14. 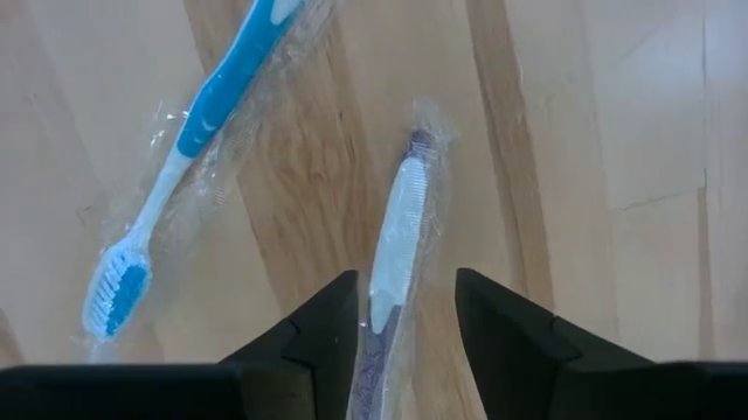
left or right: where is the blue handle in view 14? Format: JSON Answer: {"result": "left"}
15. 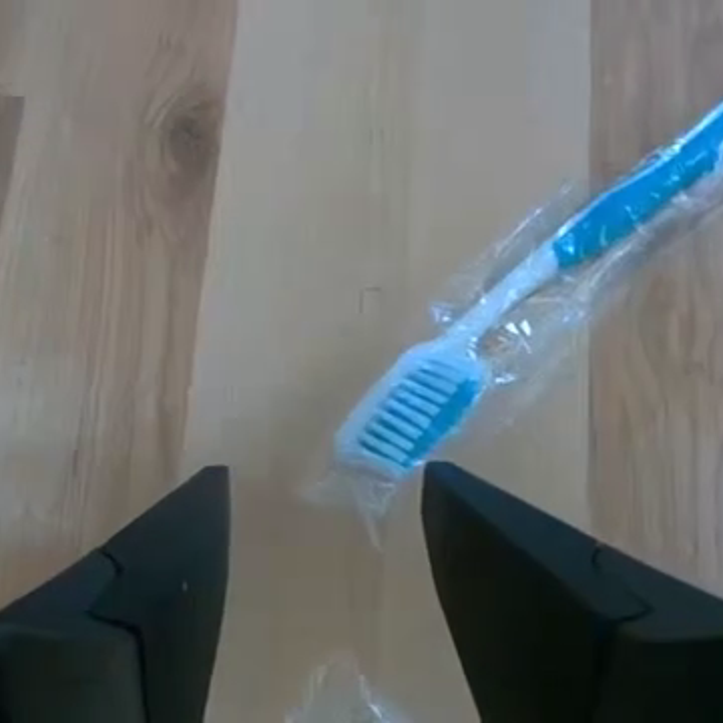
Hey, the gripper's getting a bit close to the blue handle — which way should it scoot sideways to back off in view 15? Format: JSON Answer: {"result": "left"}
